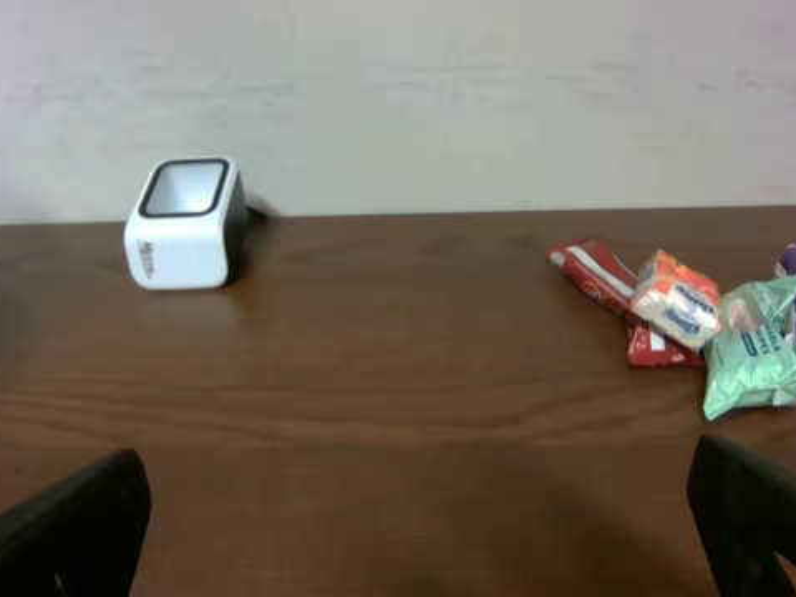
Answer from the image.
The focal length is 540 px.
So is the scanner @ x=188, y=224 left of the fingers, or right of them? left
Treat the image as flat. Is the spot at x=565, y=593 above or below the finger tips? below
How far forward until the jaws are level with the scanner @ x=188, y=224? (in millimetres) 370
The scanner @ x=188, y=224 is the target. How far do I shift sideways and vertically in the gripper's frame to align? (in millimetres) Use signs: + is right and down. (-191, 64)
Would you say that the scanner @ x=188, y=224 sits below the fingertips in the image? no
